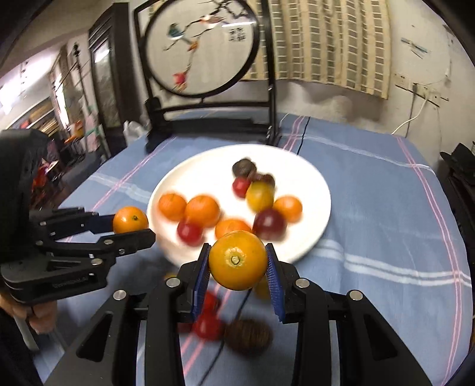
Input: For the white plate located at (207, 173) to reach the orange citrus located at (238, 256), which vertical direction in the image does it need to move?
Output: down
Input: Measured from the camera, is the white plate located at (207, 173) farther or closer than the orange citrus?
Output: farther
Input: To end up at the blue striped cloth located at (391, 243), should the orange citrus be nudged left or right?
Output: right
Input: Compared with the white plate located at (207, 173), is the blue striped cloth located at (391, 243) further right or left in the photo?
Output: right
